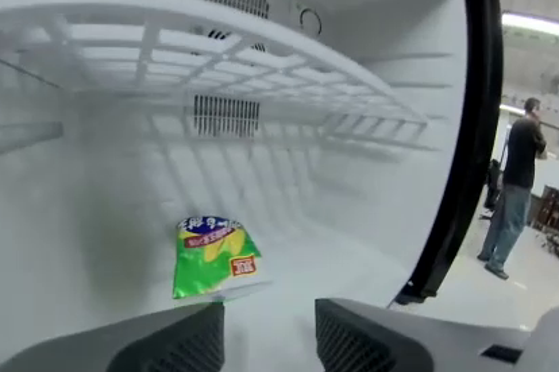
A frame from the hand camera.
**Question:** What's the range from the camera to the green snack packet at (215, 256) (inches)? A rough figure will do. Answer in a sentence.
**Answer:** In this image, the depth of the green snack packet at (215, 256) is roughly 7 in.

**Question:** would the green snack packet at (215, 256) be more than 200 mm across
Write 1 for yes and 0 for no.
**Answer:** 0

